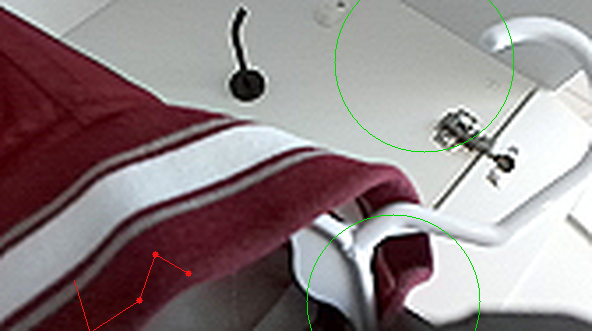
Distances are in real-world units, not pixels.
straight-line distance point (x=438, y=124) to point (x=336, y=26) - 19 centimetres.
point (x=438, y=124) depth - 37 centimetres.
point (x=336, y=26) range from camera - 43 centimetres.
